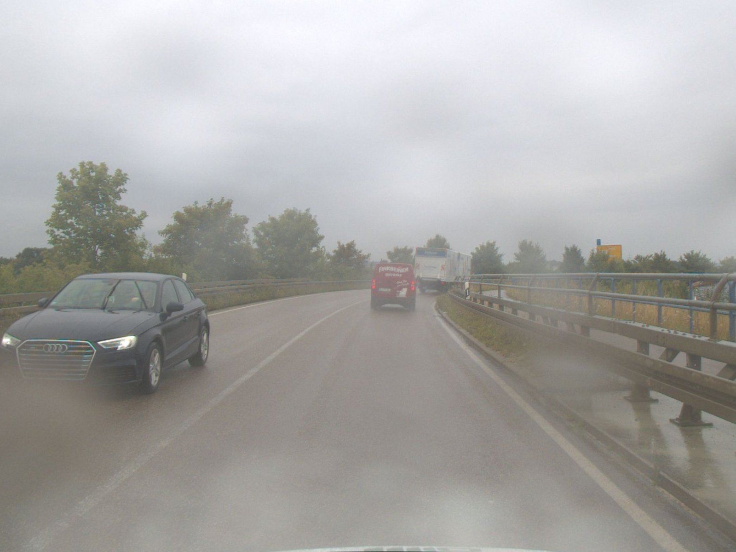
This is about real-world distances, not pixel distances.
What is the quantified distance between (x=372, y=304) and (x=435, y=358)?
1576 cm

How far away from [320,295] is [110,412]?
40.5 meters

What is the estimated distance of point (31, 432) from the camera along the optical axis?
720cm

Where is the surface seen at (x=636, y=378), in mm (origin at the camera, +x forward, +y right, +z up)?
(7949, 2895, -1053)

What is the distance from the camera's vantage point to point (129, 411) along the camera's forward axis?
8.32m

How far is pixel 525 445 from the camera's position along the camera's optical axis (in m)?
6.82

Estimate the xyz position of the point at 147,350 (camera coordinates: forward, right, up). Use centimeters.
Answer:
(931, -274, -88)

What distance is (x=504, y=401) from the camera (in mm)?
9333

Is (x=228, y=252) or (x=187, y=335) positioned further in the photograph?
(x=228, y=252)

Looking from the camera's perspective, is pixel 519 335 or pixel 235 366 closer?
pixel 235 366

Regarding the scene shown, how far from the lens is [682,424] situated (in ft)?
23.3

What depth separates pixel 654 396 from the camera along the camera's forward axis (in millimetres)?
8371

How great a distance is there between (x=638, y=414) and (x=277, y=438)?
376 cm

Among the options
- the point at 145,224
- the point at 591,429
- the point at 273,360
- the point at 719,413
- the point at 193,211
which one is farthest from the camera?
the point at 193,211

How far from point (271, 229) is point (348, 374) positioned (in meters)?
47.3

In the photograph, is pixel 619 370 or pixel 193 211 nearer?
pixel 619 370

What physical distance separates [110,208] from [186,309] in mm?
19062

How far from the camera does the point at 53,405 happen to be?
8820mm

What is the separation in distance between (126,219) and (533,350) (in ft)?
66.1

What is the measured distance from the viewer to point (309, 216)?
5888 cm

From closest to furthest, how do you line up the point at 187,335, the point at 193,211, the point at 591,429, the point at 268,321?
the point at 591,429, the point at 187,335, the point at 268,321, the point at 193,211

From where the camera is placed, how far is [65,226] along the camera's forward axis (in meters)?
28.0

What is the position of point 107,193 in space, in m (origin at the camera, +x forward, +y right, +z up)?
(28.04, -9.76, 2.94)
